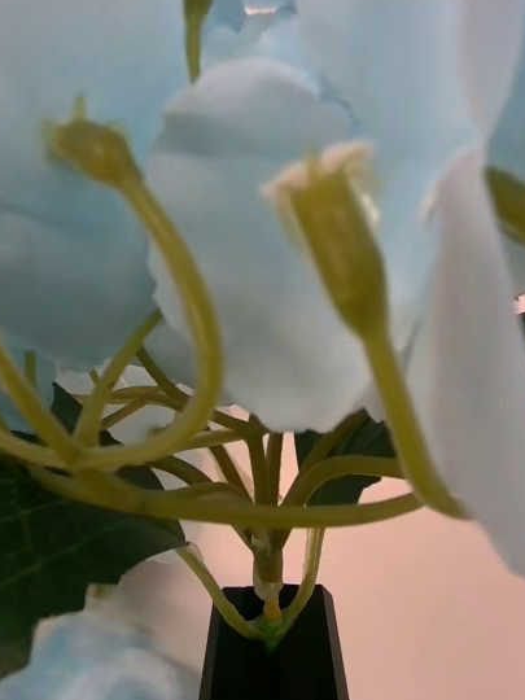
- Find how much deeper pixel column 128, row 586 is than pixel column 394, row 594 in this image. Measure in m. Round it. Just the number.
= 0.05
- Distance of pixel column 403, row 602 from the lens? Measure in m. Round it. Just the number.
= 0.22
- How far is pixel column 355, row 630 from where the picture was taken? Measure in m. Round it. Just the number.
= 0.23
